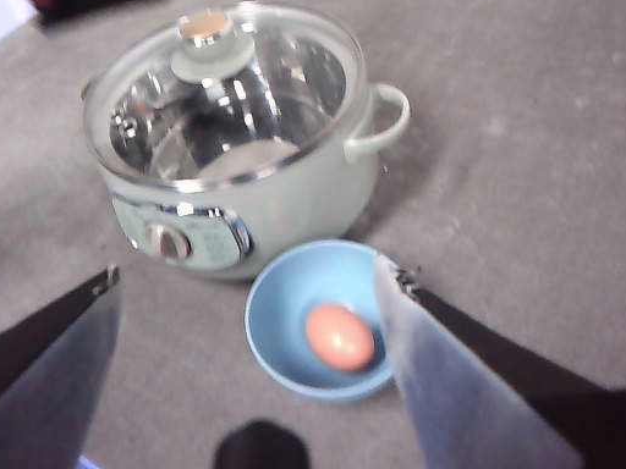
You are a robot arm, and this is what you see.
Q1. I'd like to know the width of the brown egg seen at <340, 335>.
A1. about 5.3 centimetres

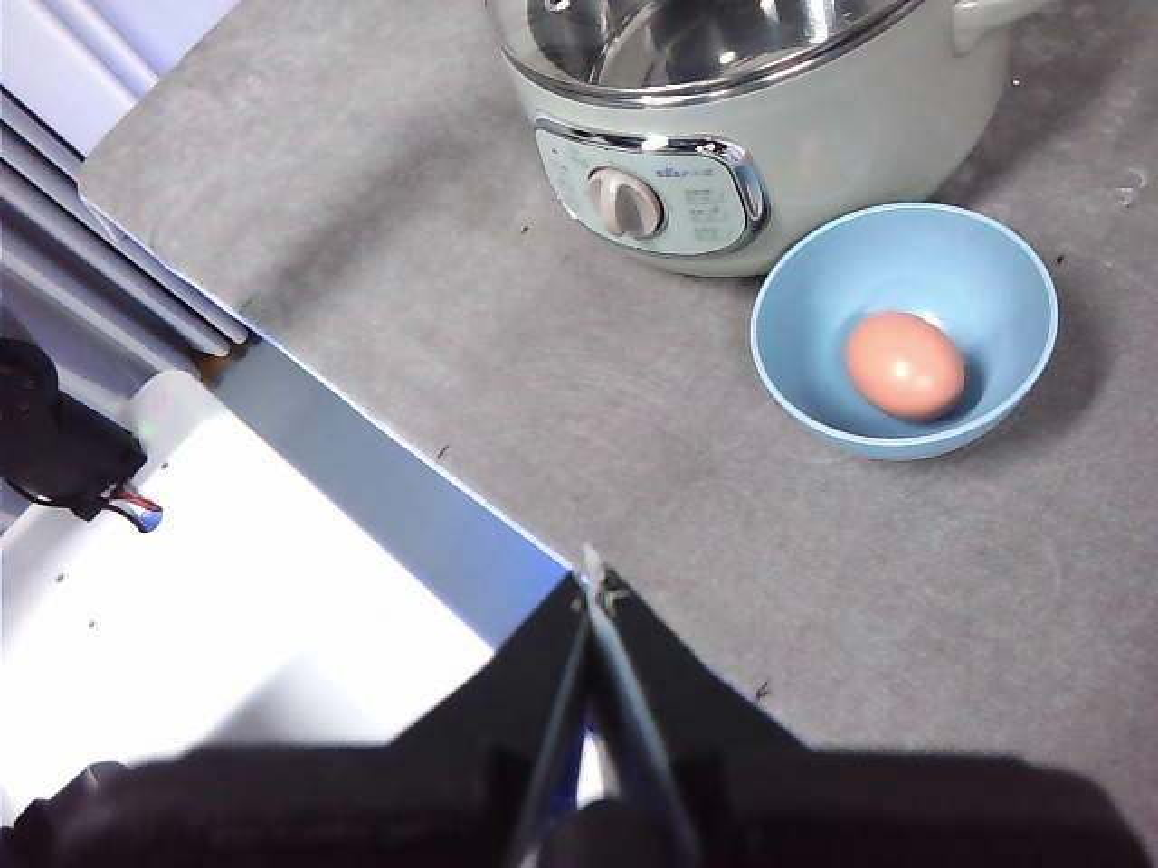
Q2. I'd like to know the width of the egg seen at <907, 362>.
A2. about 5.4 centimetres

